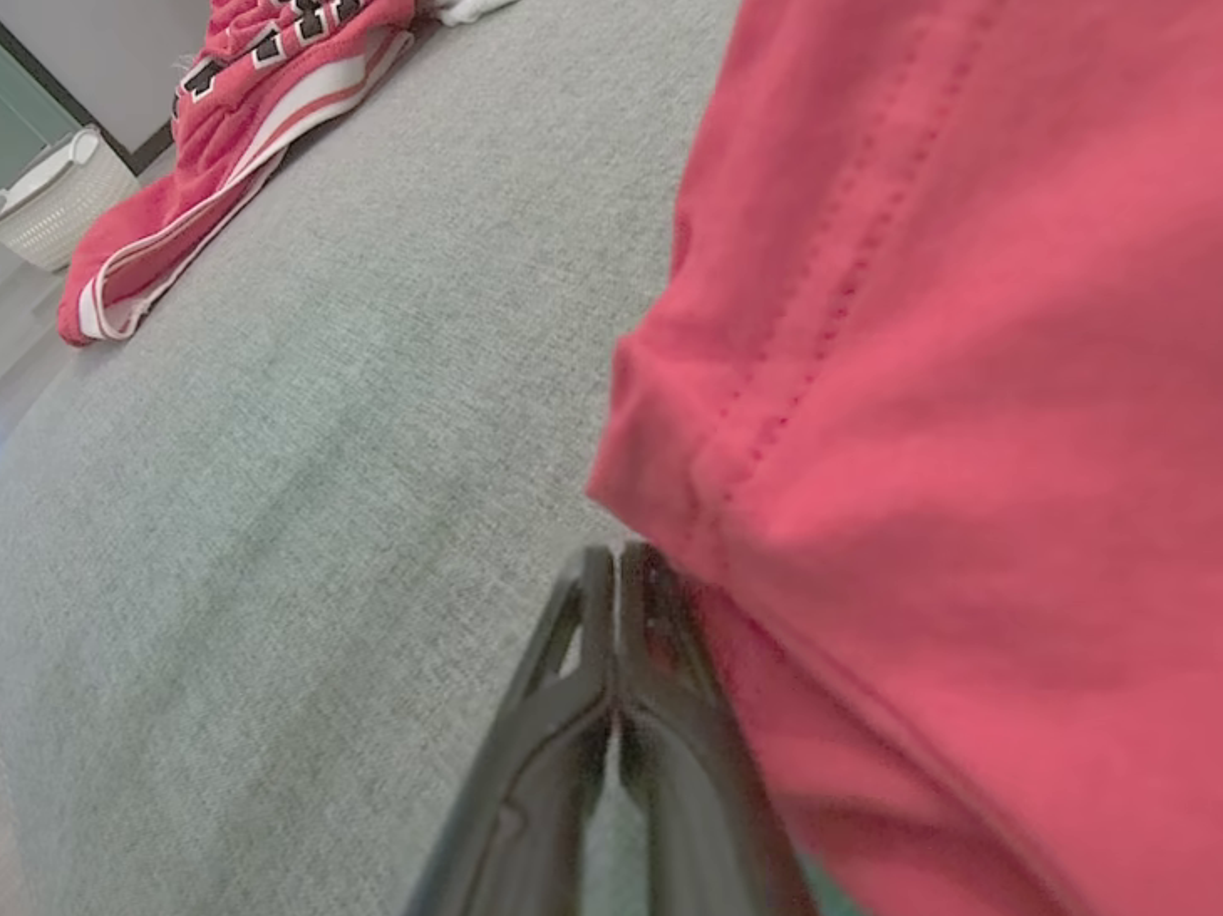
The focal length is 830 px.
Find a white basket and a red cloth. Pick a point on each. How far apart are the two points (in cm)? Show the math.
White basket: pixel (72, 185), depth ≈ 159.0 cm
Red cloth: pixel (1145, 424), depth ≈ 6.4 cm
Offset across the image ≈ 125.2 cm
Depth offset = 159.0 − 6.4 = 152.6 cm
Total distance = √(offset across the image² + depth offset²) = √(125.2² + 152.6²) = 197.4 cm
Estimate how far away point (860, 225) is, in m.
0.079
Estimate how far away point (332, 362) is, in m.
0.209
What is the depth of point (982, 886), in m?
0.070
